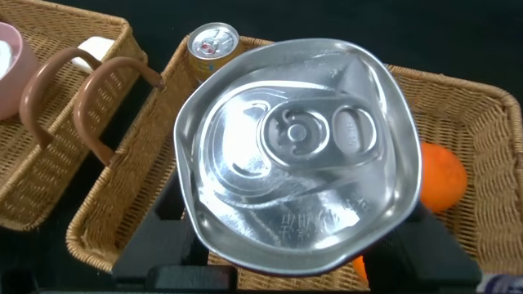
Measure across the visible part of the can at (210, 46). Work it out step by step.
Actual size ≈ 6.5 cm
Edges: (189, 62), (234, 29)
Apparent size = √((234 - 189)² + (62 - 29)²) = 56 px
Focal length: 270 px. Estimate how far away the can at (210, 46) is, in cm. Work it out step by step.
Depth = focal length × actual size / apparent size = 270 × 6.5 / 56 = 31.3 cm
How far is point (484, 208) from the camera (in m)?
0.283
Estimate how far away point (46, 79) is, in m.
0.259
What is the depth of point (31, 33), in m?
0.466
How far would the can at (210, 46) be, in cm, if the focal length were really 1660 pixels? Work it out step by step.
Depth = focal length × actual size / apparent size = 1660 × 6.5 / 56 = 192.7 cm
